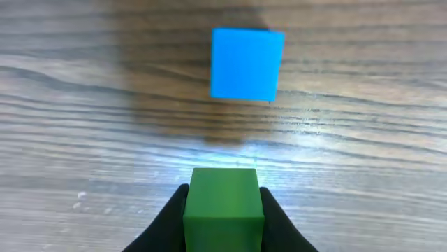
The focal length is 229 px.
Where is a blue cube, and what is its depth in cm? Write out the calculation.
Location: (246, 64)
Edges: (244, 99), (248, 29)
Size in the image = sqrt((248 - 244)^2 + (99 - 29)^2) = 70 px
True size ≈ 2.4 cm
Depth = focal length * true size / size in the image = 229 * 2.4 / 70 = 7.9 cm
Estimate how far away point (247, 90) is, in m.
0.083
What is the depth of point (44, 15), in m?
0.096
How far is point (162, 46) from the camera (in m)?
0.102
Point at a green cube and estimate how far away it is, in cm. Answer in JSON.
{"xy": [224, 216], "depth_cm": 7.4}
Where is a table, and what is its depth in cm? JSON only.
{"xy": [85, 141], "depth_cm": 12.2}
